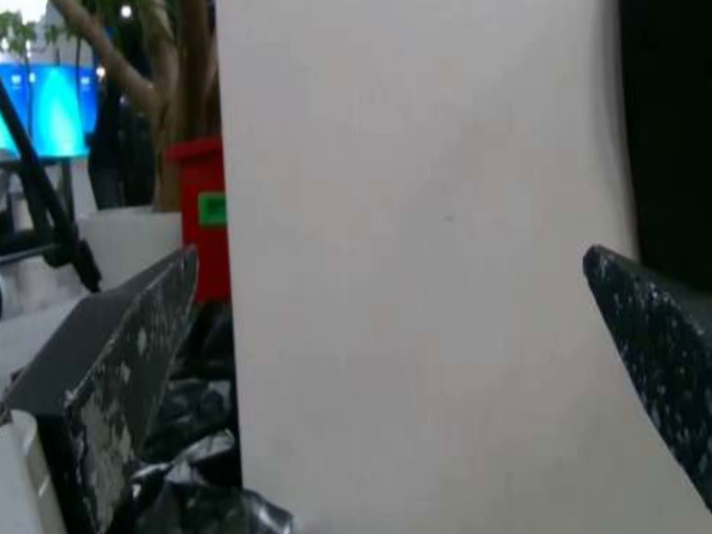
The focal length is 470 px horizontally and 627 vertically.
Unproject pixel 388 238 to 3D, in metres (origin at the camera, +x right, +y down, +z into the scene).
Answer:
(0.037, -0.025, 0.541)

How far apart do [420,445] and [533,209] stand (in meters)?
0.24

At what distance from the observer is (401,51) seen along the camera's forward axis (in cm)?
51.4

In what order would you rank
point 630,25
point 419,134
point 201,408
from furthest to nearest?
point 201,408
point 419,134
point 630,25

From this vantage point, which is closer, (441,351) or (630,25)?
(630,25)

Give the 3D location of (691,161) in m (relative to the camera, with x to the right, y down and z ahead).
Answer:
(0.309, -0.073, 0.430)

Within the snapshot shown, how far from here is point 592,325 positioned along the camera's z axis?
491mm

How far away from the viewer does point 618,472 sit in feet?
1.65

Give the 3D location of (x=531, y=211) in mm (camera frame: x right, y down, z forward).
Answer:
(185, -45, 495)

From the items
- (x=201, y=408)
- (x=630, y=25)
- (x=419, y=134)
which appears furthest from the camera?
(x=201, y=408)

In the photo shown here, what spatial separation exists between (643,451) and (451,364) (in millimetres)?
206

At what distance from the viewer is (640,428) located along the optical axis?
49.1cm

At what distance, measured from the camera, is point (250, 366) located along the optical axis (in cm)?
61.0

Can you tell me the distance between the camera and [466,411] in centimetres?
53.9

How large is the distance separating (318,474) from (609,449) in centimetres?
33.6

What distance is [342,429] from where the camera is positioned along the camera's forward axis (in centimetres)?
58.4

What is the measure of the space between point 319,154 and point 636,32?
1.093 feet

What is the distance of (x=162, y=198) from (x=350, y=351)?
24.67 inches

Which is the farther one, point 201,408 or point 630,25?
point 201,408

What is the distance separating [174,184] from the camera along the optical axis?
0.99 meters

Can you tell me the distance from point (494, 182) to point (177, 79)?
28.64 inches

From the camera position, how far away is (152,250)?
0.88m

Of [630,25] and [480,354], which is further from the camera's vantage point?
[480,354]
